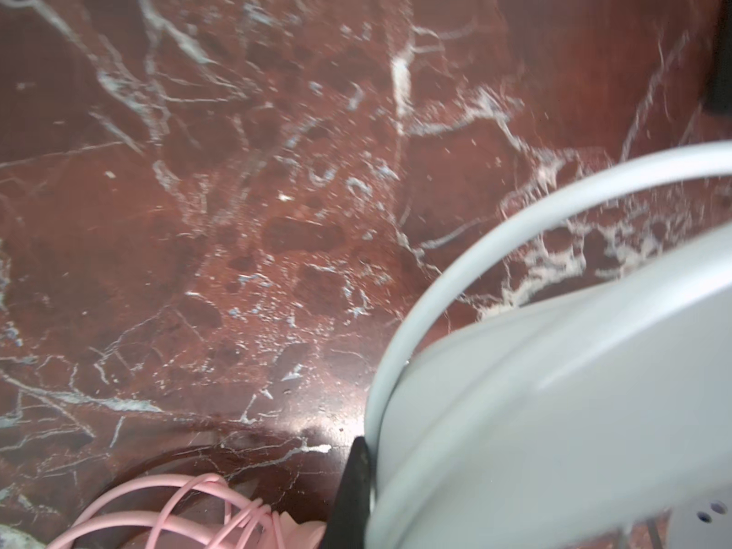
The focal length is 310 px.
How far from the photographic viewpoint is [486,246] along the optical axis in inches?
2.73

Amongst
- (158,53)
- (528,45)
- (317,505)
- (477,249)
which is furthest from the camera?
(317,505)

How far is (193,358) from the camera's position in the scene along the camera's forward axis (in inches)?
8.19

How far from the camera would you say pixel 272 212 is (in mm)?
202

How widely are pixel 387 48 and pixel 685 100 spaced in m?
0.23

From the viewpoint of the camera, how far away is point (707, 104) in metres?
0.23

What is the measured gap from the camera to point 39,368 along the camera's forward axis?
0.20m

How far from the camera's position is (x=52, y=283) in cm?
19.4

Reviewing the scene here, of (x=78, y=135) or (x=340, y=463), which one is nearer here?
(x=78, y=135)

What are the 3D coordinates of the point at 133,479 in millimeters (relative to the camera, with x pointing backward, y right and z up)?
(-205, -150, -124)

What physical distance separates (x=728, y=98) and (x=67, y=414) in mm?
495

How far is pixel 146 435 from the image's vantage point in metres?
0.21

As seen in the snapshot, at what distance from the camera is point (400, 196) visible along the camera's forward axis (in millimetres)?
210

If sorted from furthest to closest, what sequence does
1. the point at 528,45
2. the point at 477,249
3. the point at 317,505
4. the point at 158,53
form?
the point at 317,505, the point at 528,45, the point at 158,53, the point at 477,249

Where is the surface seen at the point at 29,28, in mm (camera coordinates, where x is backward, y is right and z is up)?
(-177, -186, 127)

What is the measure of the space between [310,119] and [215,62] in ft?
0.20

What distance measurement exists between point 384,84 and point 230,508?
290 millimetres

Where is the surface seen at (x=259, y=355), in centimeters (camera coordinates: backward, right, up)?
(-21.2, -7.2, -5.1)

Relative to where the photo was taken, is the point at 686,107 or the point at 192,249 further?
the point at 686,107

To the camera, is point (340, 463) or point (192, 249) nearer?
point (192, 249)

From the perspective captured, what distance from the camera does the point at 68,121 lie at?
0.604 ft

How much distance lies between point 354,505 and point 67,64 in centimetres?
25.7

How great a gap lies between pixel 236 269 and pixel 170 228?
45 millimetres
